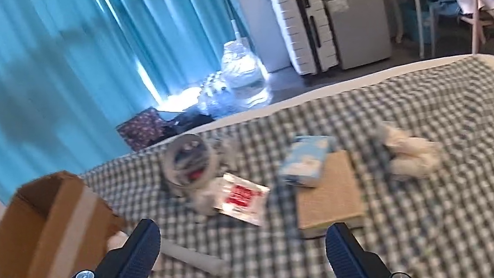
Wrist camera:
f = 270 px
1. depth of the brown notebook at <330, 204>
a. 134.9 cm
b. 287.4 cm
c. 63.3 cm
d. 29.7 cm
d
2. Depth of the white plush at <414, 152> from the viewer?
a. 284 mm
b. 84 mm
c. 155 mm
a
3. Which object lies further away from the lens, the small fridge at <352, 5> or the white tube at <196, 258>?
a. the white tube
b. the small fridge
b
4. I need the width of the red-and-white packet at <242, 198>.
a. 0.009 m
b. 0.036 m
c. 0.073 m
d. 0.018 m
c
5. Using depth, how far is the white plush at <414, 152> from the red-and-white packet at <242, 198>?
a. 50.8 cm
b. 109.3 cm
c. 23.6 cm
c
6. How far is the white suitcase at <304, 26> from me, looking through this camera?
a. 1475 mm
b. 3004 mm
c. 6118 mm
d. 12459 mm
a
